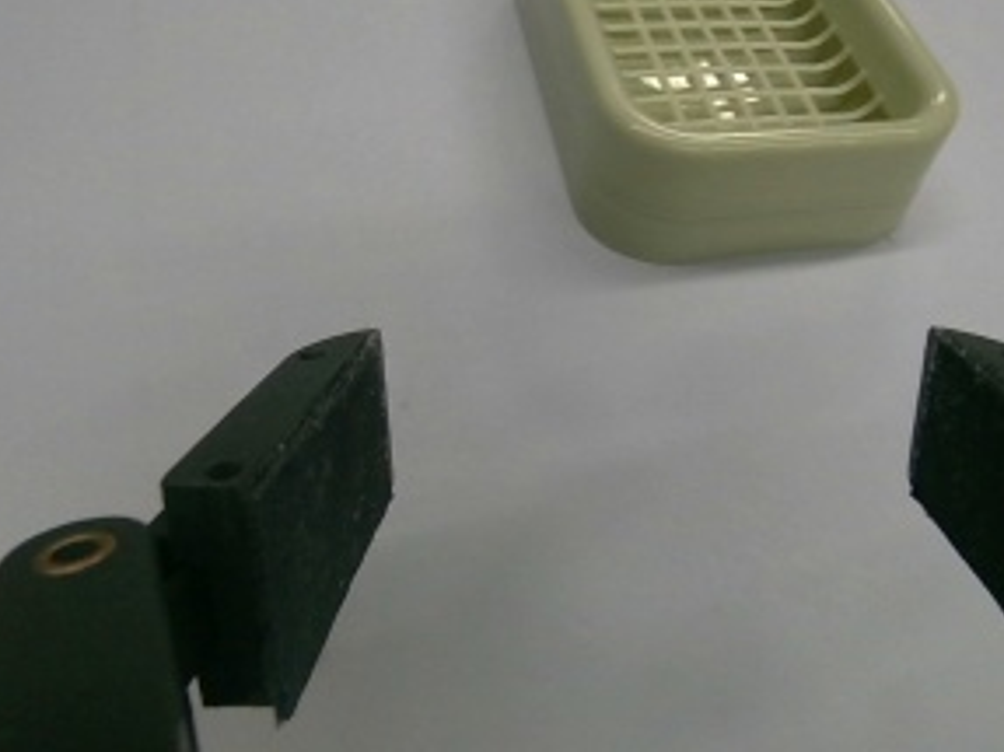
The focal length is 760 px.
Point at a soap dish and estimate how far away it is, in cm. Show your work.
Pixel: (746, 82)
Edge pixels: (540, 87), (953, 87)
Size in the image = 953 − 540 = 413 px
True size ≈ 9.7 cm
Distance from the camera = focal length × true size ÷ size in the image = 760 × 9.7 ÷ 413 = 17.8 cm
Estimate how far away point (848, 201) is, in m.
0.170
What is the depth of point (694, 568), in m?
0.133
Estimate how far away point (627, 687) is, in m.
0.121
